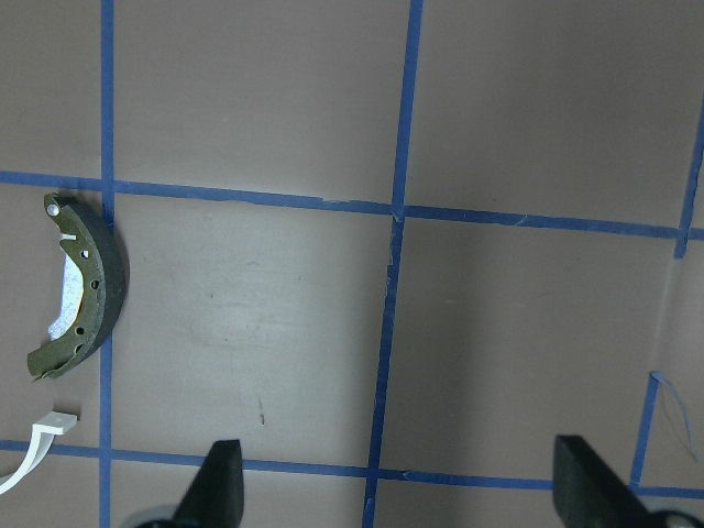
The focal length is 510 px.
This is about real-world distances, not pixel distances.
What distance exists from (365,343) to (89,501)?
0.959 feet

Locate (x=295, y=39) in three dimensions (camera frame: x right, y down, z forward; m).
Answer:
(-0.047, -0.178, 0.400)

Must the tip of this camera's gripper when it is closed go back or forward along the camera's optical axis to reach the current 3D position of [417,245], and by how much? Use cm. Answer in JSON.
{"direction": "forward", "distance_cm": 26.8}

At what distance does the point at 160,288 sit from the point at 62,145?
138 mm

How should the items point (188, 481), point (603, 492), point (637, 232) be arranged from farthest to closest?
point (188, 481)
point (637, 232)
point (603, 492)

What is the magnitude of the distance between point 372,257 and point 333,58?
6.38 inches

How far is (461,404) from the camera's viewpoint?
0.452 meters

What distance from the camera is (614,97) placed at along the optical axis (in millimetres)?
409

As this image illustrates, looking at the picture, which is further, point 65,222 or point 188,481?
point 188,481

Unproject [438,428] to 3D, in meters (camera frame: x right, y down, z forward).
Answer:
(0.074, 0.145, 0.455)

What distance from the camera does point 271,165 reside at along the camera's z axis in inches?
16.36

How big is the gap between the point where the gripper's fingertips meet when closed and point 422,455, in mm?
324

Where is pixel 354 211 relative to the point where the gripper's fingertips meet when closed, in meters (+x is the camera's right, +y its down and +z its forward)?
(-0.013, -0.103, 0.262)

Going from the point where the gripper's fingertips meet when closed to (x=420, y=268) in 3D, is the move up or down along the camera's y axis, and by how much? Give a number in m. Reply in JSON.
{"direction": "up", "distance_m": 0.055}

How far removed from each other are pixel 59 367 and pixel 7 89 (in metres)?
0.228

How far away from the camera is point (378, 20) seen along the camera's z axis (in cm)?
39.8

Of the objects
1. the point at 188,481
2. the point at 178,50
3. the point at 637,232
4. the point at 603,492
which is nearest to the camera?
the point at 603,492

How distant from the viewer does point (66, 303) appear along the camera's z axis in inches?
16.60

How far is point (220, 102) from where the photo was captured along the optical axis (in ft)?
1.336

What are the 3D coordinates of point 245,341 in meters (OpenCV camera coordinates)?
(-0.094, 0.065, 0.440)

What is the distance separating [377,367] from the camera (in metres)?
0.445

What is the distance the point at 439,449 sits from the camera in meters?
0.459

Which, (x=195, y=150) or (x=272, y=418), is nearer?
(x=195, y=150)

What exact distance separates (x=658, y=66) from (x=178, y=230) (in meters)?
0.410

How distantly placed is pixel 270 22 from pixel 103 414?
36.0cm

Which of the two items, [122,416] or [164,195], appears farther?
[122,416]

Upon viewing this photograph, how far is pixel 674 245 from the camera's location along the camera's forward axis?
43.0 cm
